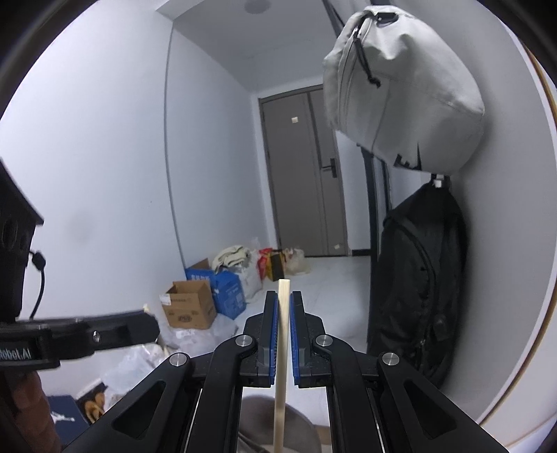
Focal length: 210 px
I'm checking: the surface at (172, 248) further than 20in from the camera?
Yes
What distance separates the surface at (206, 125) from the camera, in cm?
It's 149.3cm away.
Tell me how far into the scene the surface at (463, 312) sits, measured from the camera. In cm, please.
Estimated at 26.2cm.
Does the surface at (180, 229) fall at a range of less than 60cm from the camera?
No
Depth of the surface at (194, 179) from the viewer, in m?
Roughly 1.398m.
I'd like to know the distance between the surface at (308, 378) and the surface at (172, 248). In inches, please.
Straight line: 52.4in.
